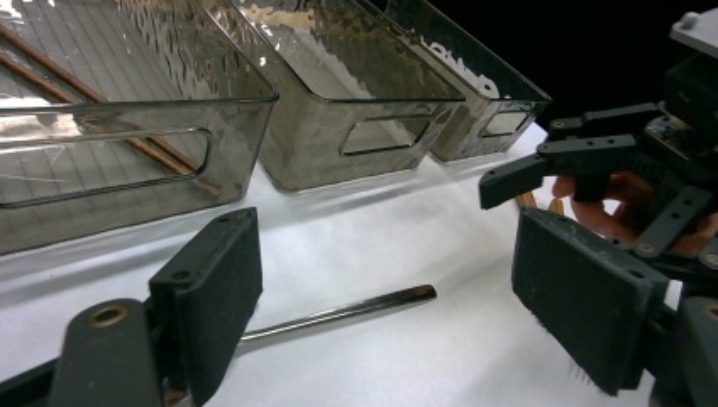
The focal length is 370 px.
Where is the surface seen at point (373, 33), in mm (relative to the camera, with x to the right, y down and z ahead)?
(15, -173, 372)

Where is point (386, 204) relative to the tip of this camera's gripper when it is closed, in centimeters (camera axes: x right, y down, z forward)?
(1.2, -0.7, 17.6)

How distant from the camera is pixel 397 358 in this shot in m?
0.199

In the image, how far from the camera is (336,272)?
224mm

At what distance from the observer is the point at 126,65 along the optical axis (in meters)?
0.276

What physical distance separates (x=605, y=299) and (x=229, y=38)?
21.8 cm

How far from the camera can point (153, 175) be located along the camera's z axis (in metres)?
0.215

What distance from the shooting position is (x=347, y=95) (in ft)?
1.266

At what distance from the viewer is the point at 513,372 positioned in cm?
22.4

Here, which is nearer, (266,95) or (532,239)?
(532,239)

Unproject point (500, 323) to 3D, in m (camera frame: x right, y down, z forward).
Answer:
(0.096, 0.081, 0.249)

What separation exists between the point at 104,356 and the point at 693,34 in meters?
0.232

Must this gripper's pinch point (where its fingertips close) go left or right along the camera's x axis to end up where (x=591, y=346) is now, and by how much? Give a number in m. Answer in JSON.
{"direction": "right", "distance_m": 0.037}

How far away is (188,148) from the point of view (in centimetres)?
24.1

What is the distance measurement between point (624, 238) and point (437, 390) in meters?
0.142

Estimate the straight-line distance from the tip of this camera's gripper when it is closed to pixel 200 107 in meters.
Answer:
0.104

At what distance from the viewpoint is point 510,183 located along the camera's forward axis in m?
0.217

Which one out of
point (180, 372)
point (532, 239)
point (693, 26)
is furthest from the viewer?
point (693, 26)

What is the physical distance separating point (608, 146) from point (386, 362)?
171 mm

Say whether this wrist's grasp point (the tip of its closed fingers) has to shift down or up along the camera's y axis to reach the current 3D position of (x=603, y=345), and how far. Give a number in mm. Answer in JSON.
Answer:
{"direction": "down", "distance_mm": 20}

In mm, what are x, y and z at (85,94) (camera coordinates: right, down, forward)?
(-175, -70, 233)

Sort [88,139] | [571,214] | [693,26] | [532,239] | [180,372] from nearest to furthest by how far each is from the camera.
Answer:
[180,372] < [532,239] < [88,139] < [693,26] < [571,214]

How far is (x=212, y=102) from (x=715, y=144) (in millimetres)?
235

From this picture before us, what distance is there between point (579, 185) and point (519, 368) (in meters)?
0.120

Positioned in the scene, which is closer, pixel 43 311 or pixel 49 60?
pixel 43 311

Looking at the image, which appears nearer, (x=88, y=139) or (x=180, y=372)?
(x=180, y=372)

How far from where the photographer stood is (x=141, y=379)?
48 millimetres
